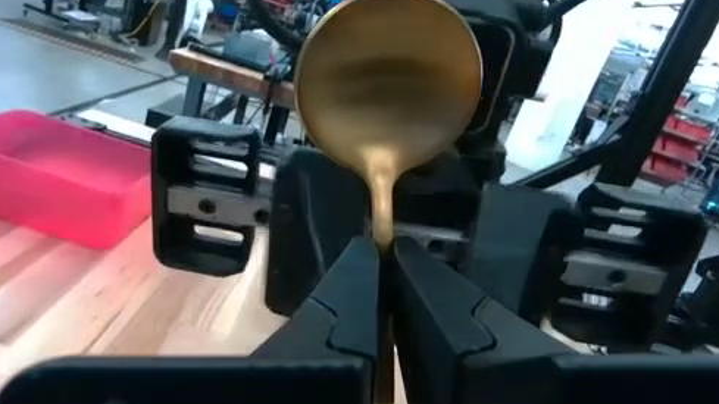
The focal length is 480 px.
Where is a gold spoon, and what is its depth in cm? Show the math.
Position in the image: (387, 72)
Edges: (299, 54), (445, 148)
Apparent span = sqrt((445 - 299)^2 + (148 - 54)^2) = 174 px
True span ≈ 4.2 cm
Distance = focal length * true span / apparent span = 480 * 4.2 / 174 = 11.6 cm
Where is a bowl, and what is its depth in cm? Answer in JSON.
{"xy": [43, 181], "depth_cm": 42.9}
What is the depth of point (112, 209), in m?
0.439
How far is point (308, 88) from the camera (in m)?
0.116
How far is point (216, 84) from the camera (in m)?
1.685
